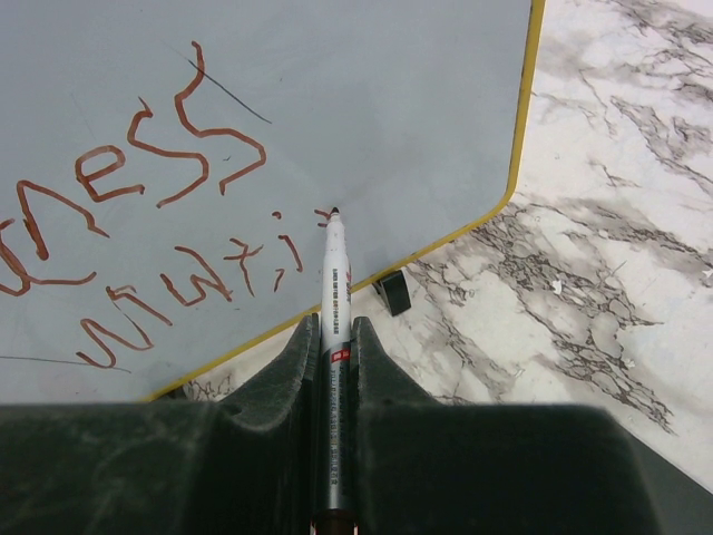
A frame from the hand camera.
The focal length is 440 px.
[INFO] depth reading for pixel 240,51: 13 cm
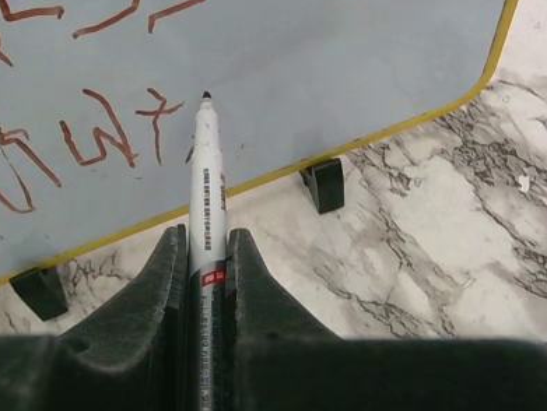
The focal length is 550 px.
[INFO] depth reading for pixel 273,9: 18 cm
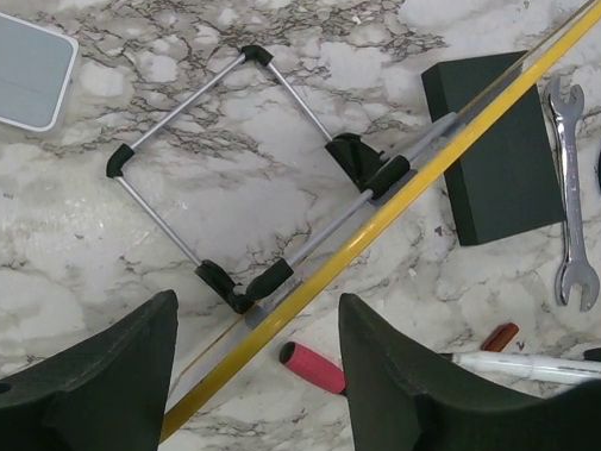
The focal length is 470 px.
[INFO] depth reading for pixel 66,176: 32 cm
